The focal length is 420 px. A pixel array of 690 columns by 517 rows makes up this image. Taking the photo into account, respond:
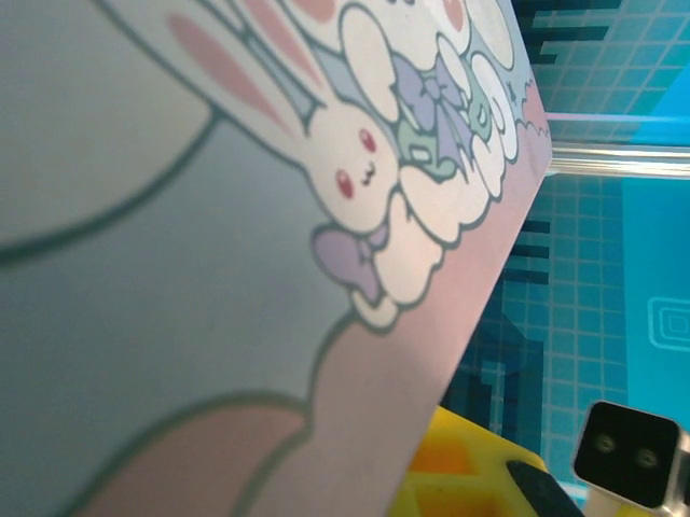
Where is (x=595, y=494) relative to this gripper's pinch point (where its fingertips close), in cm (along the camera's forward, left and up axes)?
(10.2, -11.7, -7.7)

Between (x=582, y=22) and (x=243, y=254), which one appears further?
(x=582, y=22)

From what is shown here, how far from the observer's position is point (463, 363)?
25.13 inches

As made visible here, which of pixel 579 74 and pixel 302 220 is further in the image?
pixel 579 74

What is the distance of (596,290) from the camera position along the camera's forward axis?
0.64 meters

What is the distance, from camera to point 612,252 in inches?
25.67

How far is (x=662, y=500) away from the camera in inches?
6.93

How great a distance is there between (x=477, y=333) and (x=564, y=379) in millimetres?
136

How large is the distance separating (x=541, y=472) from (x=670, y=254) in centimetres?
74.5

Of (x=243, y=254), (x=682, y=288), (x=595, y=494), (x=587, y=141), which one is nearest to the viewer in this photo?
(x=243, y=254)

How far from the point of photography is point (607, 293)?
634mm

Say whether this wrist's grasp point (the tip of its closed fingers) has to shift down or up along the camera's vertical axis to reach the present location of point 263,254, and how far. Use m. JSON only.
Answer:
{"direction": "up", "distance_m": 0.035}

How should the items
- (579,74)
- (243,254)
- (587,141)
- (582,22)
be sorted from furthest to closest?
(587,141) → (579,74) → (582,22) → (243,254)

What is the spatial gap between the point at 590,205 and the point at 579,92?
0.19 m

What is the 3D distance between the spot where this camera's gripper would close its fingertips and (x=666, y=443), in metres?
0.18

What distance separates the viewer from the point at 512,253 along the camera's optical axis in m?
0.68

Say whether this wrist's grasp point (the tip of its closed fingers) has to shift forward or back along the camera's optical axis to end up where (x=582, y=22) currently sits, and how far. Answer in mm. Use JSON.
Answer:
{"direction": "forward", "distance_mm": 399}

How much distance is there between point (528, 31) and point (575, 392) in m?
0.49

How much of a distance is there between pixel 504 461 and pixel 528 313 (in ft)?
2.11

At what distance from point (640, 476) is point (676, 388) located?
0.51m

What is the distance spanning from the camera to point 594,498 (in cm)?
19.5

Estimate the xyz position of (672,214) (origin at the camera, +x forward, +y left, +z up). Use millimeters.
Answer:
(654, -516, 68)

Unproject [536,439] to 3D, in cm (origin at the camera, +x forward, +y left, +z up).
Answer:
(58.5, -26.9, -25.6)

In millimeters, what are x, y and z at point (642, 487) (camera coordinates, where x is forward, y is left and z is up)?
(182, -130, -101)

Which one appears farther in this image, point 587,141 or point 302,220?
point 587,141

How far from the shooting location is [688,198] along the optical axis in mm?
658

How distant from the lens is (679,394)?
1.870 feet
